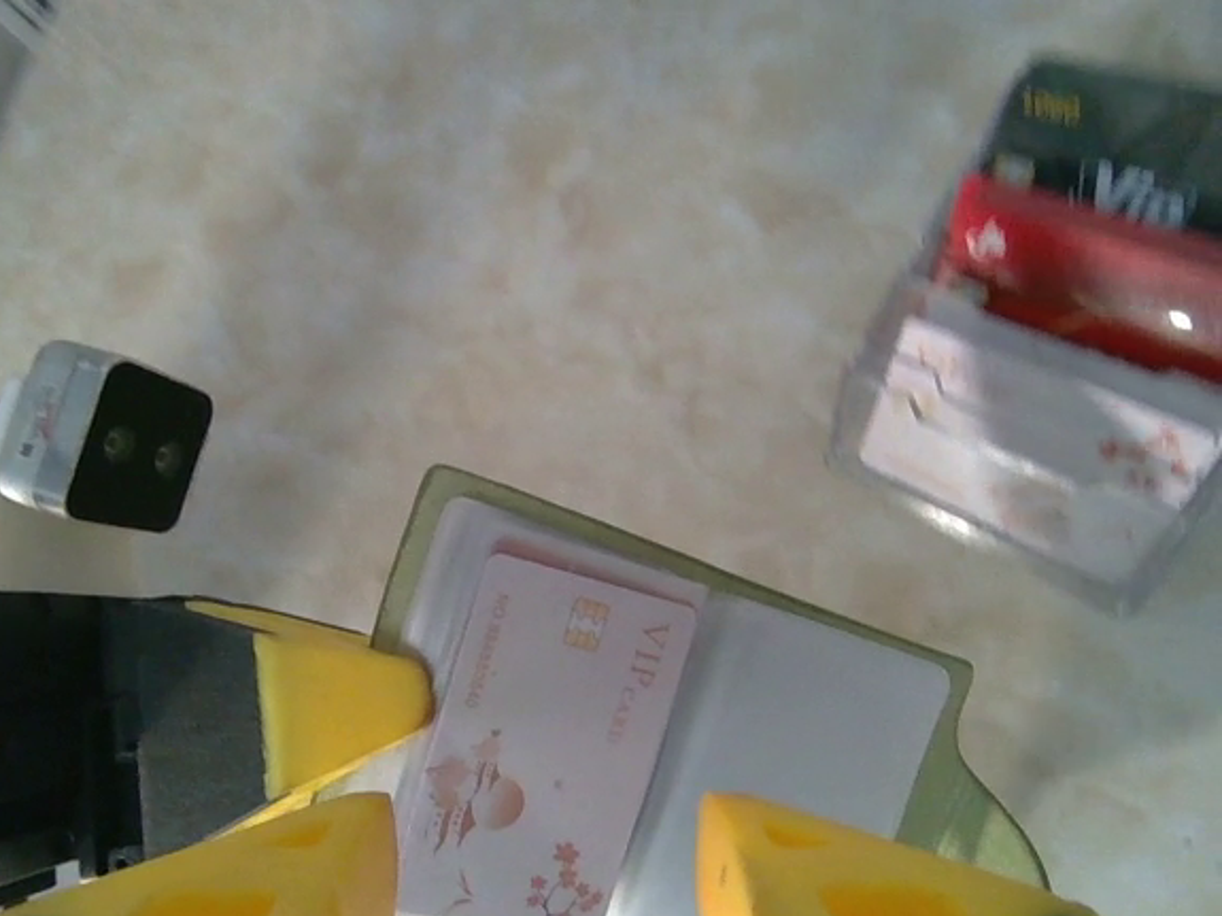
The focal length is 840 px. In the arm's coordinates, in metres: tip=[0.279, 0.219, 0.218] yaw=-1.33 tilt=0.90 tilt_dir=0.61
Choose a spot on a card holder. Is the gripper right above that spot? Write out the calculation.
Card holder: pixel (812, 710)
Where the gripper would land: (809, 837)
Offset right in the picture ~ 0.017 m
Offset up in the picture ~ 0.028 m
Picture right, in the arm's axes = (cos(yaw), sin(yaw)) = (cos(-1.33), sin(-1.33)) = (0.238, -0.971)
Picture up, in the arm's axes = (-sin(yaw), cos(yaw)) = (0.971, 0.238)
Move = offset right * picture right + offset up * picture up = 0.017 * (0.238, -0.971) + 0.028 * (0.971, 0.238) = (0.031, -0.010) m
Target = tip + move = (0.279, 0.219) + (0.031, -0.010) = (0.310, 0.209) m
Length of the move = sqrt(0.031**2 + (-0.010)**2) = 0.033 m
Lined up (within 0.02 m)? 0.033 >= 0.02, so no
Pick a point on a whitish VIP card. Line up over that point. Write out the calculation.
Whitish VIP card: pixel (553, 710)
Where the gripper would land: (809, 837)
Offset right in the picture ~ -0.036 m
Offset up in the picture ~ 0.027 m
Picture right, in the arm's axes = (cos(yaw), sin(yaw)) = (cos(-1.33), sin(-1.33)) = (0.238, -0.971)
Picture up, in the arm's axes = (-sin(yaw), cos(yaw)) = (0.971, 0.238)
Move = offset right * picture right + offset up * picture up = -0.036 * (0.238, -0.971) + 0.027 * (0.971, 0.238) = (0.018, 0.041) m
Target = tip + move = (0.279, 0.219) + (0.018, 0.041) = (0.297, 0.260) m
Length of the move = sqrt(0.018**2 + 0.041**2) = 0.045 m
Lined up to begin with (within 0.02 m)? 0.045 >= 0.02, so no
